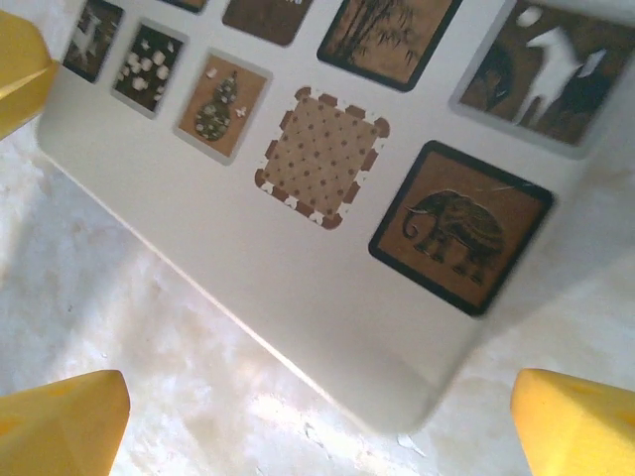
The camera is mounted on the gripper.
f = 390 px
the spot at (x=305, y=115) further than 20cm from cam Answer: no
Please identify which of the spot at (x=552, y=419) and the spot at (x=344, y=317) is nearest the camera. Answer: the spot at (x=552, y=419)
What's the camera-distance offset of the spot at (x=37, y=322) beyond the spot at (x=216, y=100)? Answer: 18.3cm
depth of the spot at (x=556, y=169) Answer: 10.0cm
What is the depth value of the spot at (x=414, y=268)? Answer: 11.4cm
How far are the spot at (x=344, y=317) and the spot at (x=37, y=322) from each other? Answer: 33.5cm
